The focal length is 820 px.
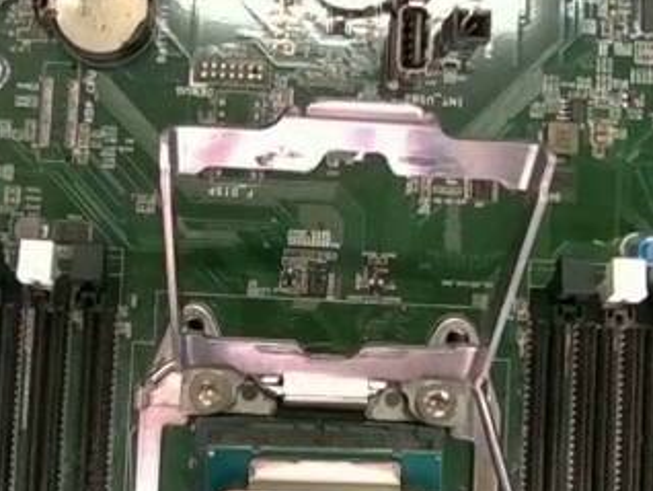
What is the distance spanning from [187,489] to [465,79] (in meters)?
0.105

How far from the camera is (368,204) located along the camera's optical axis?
0.176 m

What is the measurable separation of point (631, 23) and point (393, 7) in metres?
0.053

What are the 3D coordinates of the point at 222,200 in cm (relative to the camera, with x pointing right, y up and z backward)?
(-2.2, 1.0, -17.3)

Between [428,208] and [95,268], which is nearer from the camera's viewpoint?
[95,268]

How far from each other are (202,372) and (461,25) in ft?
0.296

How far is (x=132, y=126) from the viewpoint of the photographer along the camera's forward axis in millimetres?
172

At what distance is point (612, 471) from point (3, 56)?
15.6 centimetres

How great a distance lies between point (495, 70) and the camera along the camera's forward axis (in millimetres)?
179

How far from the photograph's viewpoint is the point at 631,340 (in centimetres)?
17.4

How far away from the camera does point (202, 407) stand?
0.164 m

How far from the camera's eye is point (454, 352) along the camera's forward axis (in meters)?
0.175

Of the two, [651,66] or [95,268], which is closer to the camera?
[95,268]

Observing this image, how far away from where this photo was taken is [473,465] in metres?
0.174

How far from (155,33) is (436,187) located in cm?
6.9

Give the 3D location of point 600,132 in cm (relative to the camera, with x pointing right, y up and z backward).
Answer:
(5.9, 2.5, -18.0)

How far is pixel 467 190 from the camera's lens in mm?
177

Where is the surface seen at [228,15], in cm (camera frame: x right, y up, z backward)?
(-2.1, 5.0, -17.4)

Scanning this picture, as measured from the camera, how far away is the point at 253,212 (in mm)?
174

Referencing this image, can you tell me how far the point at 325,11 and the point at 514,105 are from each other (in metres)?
0.046
